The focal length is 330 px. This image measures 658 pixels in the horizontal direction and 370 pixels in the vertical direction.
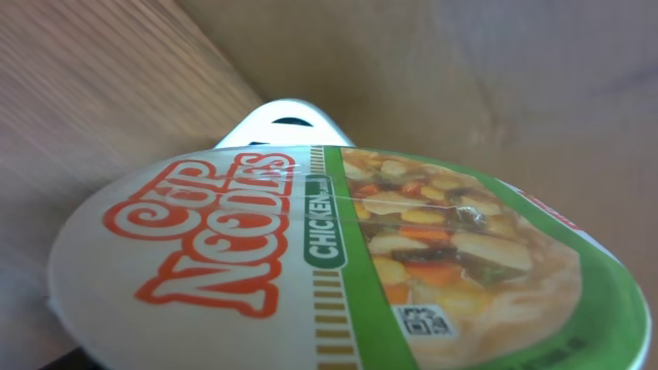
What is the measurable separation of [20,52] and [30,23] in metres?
0.017

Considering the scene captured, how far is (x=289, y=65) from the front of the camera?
0.726 feet

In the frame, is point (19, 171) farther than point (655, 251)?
No

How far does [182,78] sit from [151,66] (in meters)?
0.017

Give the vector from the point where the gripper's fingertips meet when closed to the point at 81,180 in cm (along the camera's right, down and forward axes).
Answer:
(-11.7, -3.6, 6.4)

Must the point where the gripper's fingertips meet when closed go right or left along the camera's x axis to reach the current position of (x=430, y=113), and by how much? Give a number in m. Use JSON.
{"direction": "right", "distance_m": 0.061}

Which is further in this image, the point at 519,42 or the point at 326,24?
the point at 326,24

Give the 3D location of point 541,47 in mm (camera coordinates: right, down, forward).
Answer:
(95, -60, 145)

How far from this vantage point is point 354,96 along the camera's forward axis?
0.214 metres

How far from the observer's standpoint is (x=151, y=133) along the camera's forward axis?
183mm

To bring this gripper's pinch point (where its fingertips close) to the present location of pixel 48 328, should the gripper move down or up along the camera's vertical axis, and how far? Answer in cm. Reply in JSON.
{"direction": "down", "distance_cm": 2.7}

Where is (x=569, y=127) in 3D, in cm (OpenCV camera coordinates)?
(11.9, -2.7, 16.2)

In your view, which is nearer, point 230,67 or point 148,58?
point 148,58

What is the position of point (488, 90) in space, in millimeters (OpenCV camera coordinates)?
(83, -47, 170)

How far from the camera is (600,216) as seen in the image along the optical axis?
185 millimetres

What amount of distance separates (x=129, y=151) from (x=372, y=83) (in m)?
0.141

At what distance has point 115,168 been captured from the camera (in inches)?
6.62

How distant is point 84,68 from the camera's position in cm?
17.0

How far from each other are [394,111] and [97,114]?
0.537 ft

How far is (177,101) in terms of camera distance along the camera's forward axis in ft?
0.639

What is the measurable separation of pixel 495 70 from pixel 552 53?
24 millimetres

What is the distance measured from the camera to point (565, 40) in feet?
0.456

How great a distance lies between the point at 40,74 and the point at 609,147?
10.84 inches

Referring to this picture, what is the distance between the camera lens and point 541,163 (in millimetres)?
182

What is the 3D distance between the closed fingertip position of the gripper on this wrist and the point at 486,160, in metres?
0.149
